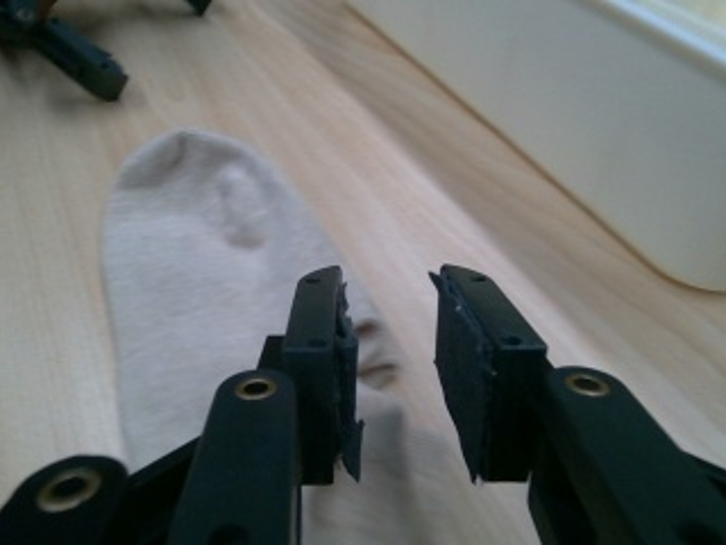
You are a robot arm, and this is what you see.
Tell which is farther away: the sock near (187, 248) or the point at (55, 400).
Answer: sock near (187, 248)
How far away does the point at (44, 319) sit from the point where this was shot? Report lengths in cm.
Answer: 17.7
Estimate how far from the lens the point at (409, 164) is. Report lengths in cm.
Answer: 22.1
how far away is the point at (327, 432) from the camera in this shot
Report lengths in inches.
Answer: 3.0
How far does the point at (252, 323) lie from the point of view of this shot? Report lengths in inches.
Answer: 6.8
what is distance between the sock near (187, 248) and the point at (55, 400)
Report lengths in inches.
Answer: 2.8
